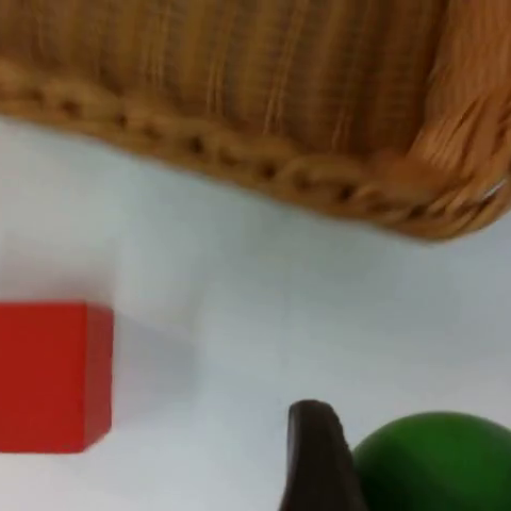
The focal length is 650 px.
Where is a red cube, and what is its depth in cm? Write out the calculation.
Pixel: (23, 377)
Edge pixels: (24, 452), (27, 302)
Size in pixels = sqrt((27 - 24)**2 + (452 - 302)**2) = 150 px
Actual size ~ 4.7 cm
Distance = focal length * actual size / size in pixels = 650 * 4.7 / 150 = 20.4 cm
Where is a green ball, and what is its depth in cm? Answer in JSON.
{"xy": [446, 464], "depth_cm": 10.9}
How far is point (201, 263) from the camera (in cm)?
25.5
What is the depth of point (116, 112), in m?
0.20
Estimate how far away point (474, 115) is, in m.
0.20
